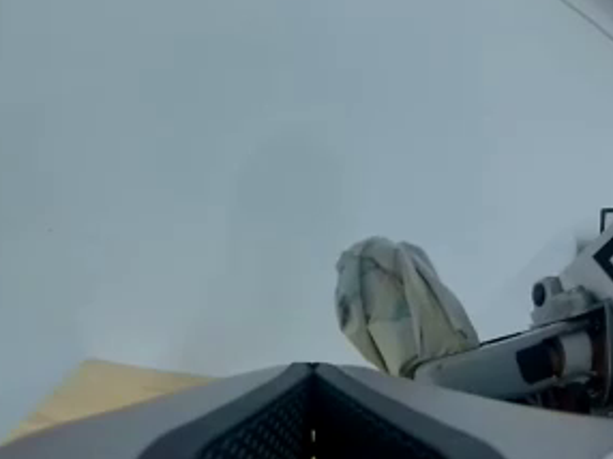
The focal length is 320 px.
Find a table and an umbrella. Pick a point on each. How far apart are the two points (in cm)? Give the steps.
Table: pixel (86, 397), depth ~ 42.3 cm
Umbrella: pixel (401, 307), depth ~ 21.1 cm
Gap across the image ~ 49.9 cm
Depth gap = 42.3 - 21.1 = 21.2 cm
Total distance = sqrt(gap across the image**2 + depth gap**2) = sqrt(49.9**2 + 21.2**2) = 54.2 cm
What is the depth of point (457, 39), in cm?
82.1
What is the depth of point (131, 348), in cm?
57.1
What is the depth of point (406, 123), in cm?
75.0
